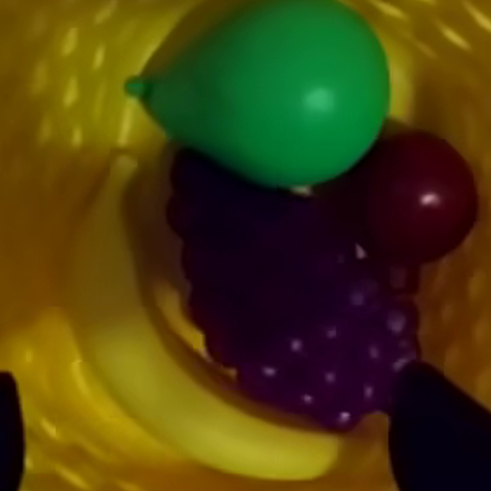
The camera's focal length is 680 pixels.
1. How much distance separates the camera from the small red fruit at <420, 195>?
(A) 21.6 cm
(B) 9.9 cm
A
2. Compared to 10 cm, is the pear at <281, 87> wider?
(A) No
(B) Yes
A
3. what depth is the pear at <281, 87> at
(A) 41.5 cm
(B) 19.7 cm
B
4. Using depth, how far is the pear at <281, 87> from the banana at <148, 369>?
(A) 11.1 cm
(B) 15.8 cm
A
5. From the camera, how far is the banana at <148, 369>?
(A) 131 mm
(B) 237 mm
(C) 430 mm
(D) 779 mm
B
